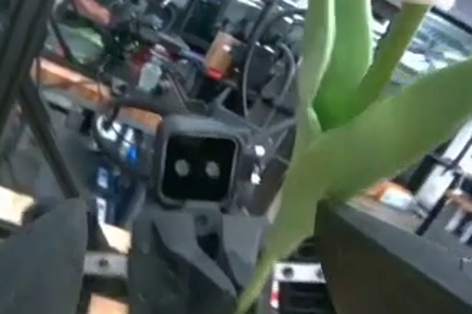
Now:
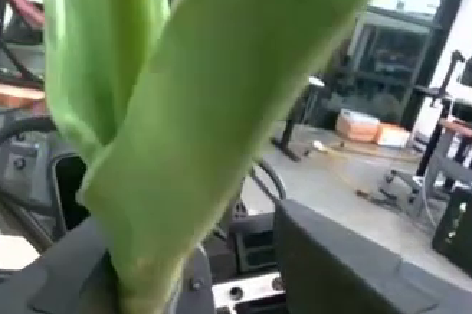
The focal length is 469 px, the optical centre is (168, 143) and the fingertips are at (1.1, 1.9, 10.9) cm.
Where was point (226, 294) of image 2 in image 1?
[281, 271]
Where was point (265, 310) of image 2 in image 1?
[303, 296]
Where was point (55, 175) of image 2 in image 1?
[166, 146]
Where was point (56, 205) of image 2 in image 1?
[158, 169]
